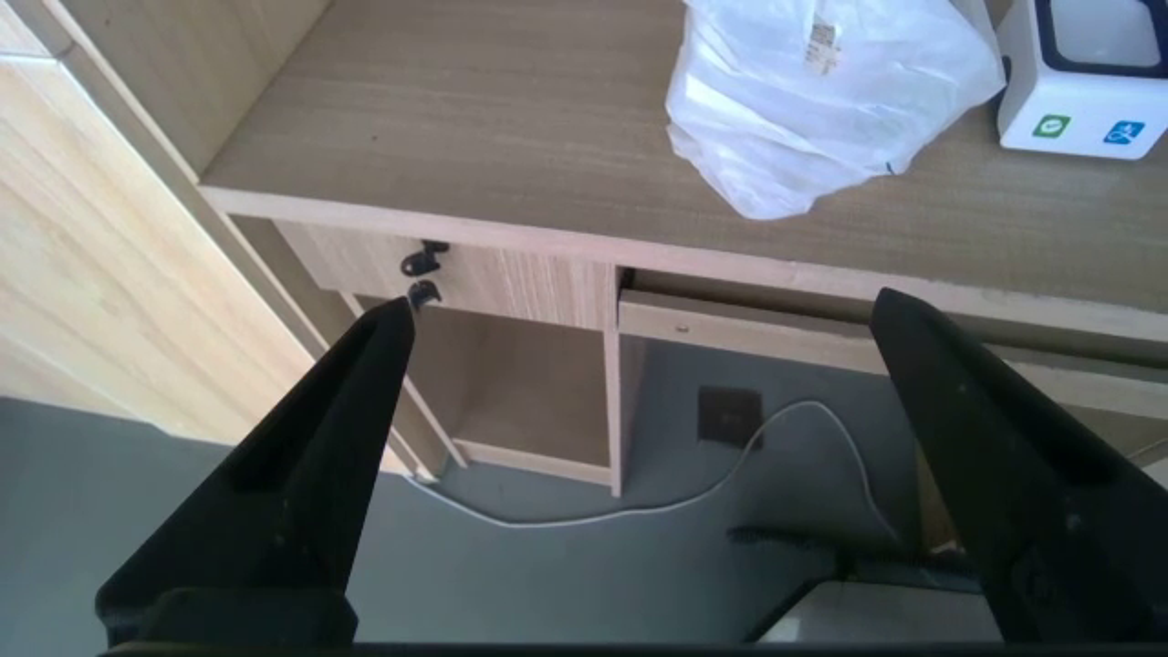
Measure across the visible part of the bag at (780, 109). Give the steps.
Actual span ≈ 18.0 cm
Edges: (668, 109), (966, 109)
Span in pixels = 966 - 668 = 298 px
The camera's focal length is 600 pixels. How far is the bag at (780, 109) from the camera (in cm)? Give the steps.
Distance = focal length × actual span / span in pixels = 600 × 18.0 / 298 = 36.2 cm
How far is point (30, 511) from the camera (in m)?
1.036
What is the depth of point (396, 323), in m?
0.118
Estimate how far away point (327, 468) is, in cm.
8.7
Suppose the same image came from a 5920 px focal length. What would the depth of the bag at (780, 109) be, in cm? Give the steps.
Distance = focal length × actual span / span in pixels = 5920 × 18.0 / 298 = 357.6 cm
